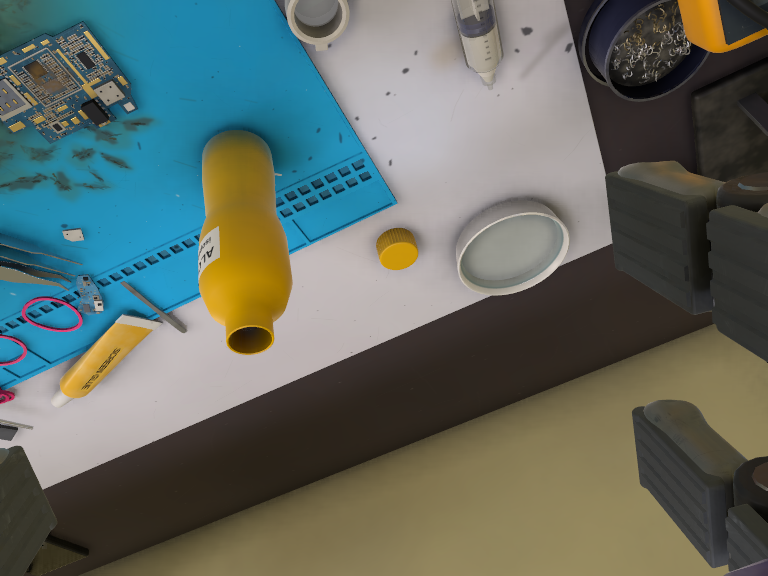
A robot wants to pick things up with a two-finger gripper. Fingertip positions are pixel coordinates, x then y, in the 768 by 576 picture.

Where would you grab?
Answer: [[449, 266], [565, 214]]

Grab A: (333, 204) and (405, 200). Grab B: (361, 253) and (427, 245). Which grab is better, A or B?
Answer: B

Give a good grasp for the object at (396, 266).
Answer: [[361, 254], [429, 234]]

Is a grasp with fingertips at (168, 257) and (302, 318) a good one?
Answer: Yes

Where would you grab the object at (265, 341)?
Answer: [[162, 313], [329, 251]]

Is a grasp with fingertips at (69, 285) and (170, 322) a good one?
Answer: No

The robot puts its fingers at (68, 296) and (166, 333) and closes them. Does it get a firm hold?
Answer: No

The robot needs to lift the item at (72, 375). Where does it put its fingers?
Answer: [[74, 339], [138, 360]]

